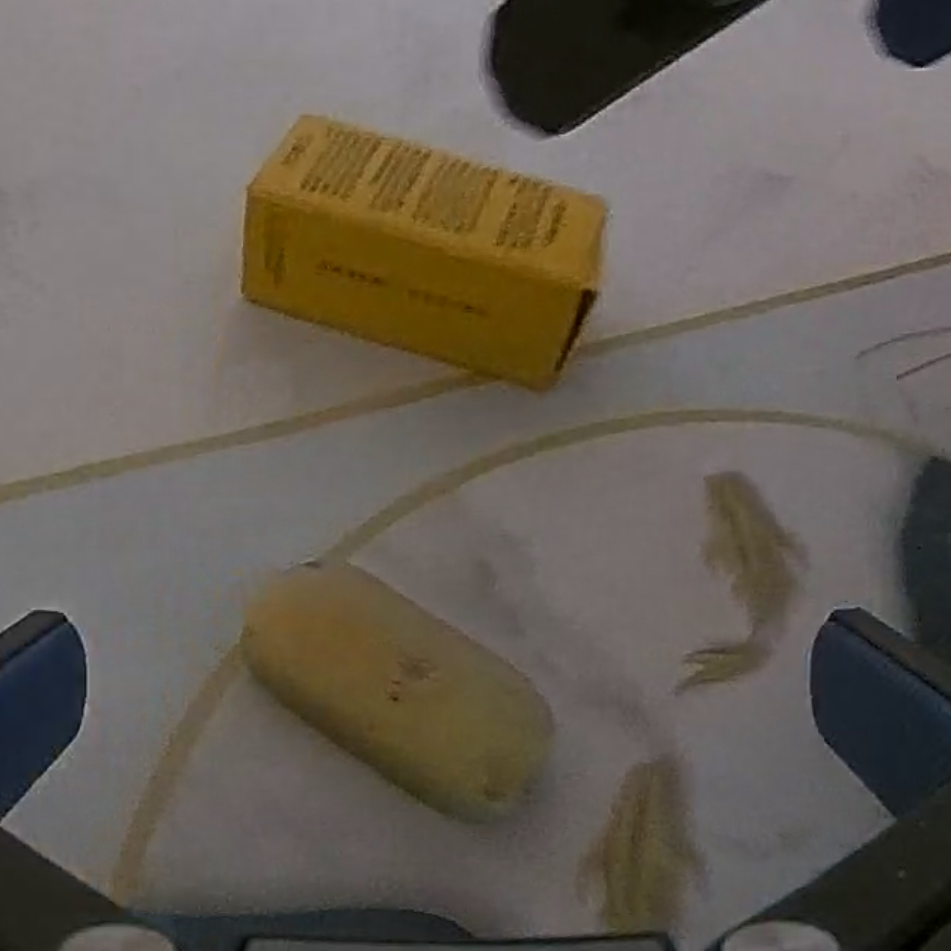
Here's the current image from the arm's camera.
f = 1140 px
the cardboard box at (390,240) physical width: 4.1 centimetres
the cardboard box at (390,240) major axis length: 7.1 centimetres
